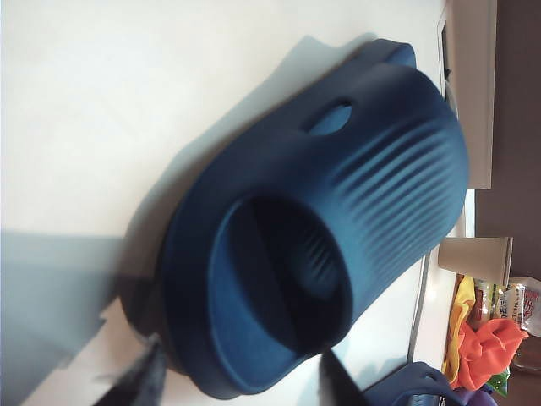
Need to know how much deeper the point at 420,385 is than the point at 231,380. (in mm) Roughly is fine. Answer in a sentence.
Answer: The additional distance from the camera to the point at 420,385, beyond the point at 231,380, is 259 millimeters.
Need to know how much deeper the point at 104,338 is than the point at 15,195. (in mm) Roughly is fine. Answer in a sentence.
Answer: The additional distance from the camera to the point at 104,338, beyond the point at 15,195, is 24 millimeters.
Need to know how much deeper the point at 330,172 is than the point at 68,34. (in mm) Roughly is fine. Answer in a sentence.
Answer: The additional distance from the camera to the point at 330,172, beyond the point at 68,34, is 37 millimeters.
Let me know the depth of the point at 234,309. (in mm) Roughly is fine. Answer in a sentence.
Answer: Measured from the camera, the point at 234,309 is 137 millimeters away.
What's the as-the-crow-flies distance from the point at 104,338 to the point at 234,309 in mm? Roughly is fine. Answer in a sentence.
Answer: The Euclidean distance from the point at 104,338 to the point at 234,309 measures 42 millimeters.
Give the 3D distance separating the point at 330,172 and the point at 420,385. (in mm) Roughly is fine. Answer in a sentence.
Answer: A straight line from the point at 330,172 to the point at 420,385 would be 336 millimeters long.
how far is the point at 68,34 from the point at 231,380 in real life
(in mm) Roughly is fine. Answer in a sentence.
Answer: The distance separating the point at 231,380 and the point at 68,34 is roughly 114 millimeters.
